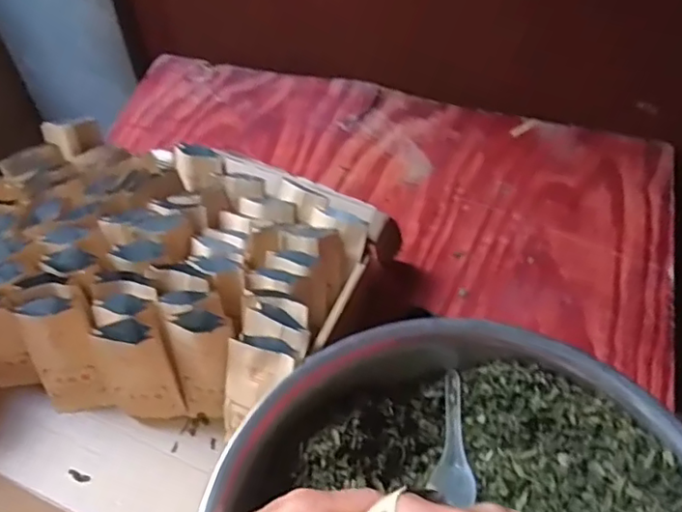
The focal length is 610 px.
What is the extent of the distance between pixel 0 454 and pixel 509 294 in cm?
46.7

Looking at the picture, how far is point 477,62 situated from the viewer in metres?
0.790

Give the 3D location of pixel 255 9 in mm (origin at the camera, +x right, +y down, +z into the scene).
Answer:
(-103, -294, 757)

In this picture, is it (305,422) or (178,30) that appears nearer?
(305,422)

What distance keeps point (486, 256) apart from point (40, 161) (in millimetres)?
423

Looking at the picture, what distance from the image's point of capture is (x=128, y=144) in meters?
0.675

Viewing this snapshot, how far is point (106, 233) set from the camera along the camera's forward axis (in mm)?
490

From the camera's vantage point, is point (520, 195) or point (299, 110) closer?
point (520, 195)

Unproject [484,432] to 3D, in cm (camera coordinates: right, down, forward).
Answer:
(10.8, 13.4, 45.2)

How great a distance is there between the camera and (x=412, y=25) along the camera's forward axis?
31.14 inches

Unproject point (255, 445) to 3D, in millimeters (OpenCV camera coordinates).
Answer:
(-58, 129, 400)

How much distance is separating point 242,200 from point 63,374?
20.5 cm

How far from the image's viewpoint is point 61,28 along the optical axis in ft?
2.893

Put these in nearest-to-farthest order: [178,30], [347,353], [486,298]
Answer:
[347,353] < [486,298] < [178,30]

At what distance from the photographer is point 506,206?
2.089 feet

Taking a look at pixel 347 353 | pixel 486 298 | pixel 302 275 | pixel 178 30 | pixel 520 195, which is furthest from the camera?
pixel 178 30

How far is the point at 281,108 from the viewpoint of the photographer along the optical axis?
717mm

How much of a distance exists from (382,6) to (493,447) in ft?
1.854

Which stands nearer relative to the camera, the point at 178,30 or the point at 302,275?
the point at 302,275

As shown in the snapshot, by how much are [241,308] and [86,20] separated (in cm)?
60.2

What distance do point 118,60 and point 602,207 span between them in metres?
0.667

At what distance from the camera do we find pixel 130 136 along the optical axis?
0.683 m

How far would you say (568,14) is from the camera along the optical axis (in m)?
0.749
